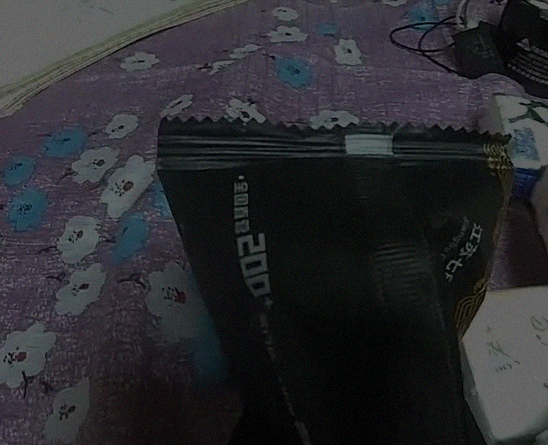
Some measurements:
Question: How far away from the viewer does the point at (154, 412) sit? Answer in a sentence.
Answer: Seen from the camera, the point at (154, 412) lies at a depth of 0.124 metres.

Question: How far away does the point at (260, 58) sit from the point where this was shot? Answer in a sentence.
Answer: Along the camera's viewing axis, the point at (260, 58) is 0.234 metres out.

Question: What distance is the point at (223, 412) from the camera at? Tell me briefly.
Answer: The depth of the point at (223, 412) is 0.125 metres.

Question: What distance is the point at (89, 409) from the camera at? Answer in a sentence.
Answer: The camera sees the point at (89, 409) at a depth of 0.124 metres.

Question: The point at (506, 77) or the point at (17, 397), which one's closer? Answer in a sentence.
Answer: From the camera's viewpoint, the closer of the point at (17, 397) and the point at (506, 77) is the point at (17, 397).

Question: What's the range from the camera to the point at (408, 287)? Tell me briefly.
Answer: The point at (408, 287) sits 0.073 metres from the camera.

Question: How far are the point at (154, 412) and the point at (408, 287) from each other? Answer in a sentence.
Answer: In the real scene, the point at (154, 412) and the point at (408, 287) are separated by 0.087 metres, point to point.

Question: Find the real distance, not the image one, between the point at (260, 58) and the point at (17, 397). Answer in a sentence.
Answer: Measured point to point, the point at (260, 58) and the point at (17, 397) are 0.188 metres apart.

